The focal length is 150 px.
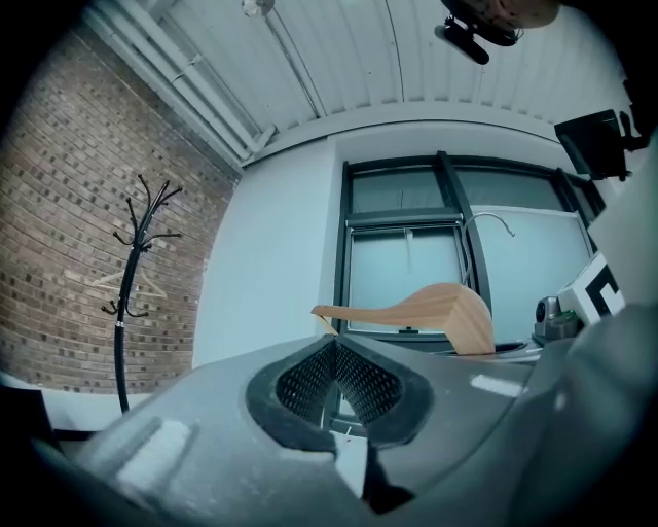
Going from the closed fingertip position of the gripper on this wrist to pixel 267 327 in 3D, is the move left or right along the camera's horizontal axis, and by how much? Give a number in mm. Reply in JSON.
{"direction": "left", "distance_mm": 350}

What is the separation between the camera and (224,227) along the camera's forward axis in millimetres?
1232

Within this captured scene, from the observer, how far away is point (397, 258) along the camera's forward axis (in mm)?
1004

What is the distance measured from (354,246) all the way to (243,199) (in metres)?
1.11

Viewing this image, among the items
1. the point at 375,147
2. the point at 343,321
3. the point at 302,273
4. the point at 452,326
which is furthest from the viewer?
the point at 375,147

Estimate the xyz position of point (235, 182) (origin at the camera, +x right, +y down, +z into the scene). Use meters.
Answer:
(-1.015, -0.822, 1.410)

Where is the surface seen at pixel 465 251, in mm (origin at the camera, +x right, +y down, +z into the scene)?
(850, -50, 804)

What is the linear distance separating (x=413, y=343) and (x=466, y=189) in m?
1.25

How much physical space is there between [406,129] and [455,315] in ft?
4.71

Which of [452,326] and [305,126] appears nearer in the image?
[452,326]

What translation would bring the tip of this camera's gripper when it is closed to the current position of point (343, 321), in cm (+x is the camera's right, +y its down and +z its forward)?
(7.1, 32.6, 79.7)

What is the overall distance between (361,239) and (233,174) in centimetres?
148.8

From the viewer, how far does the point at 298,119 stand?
3.907 feet

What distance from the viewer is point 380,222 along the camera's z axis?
102.0 cm

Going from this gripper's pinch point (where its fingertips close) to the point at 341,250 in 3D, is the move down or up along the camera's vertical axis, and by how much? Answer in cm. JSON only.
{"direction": "up", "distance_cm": 11.3}

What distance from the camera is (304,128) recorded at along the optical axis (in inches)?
46.89

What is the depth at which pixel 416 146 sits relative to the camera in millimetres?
1056

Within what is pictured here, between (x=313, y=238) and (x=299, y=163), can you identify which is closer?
(x=313, y=238)

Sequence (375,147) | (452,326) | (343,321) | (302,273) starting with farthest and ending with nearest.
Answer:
1. (375,147)
2. (343,321)
3. (302,273)
4. (452,326)

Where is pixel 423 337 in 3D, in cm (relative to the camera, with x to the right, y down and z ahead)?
(53.7, 45.3, 77.5)

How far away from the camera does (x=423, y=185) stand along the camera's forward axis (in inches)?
45.99

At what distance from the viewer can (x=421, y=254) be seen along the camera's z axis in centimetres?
95.8

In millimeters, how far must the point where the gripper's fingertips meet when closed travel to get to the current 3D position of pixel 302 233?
833

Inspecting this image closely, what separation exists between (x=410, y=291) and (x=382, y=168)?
114.2cm

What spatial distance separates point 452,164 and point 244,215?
1.89 metres

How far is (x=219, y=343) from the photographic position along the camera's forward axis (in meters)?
0.85
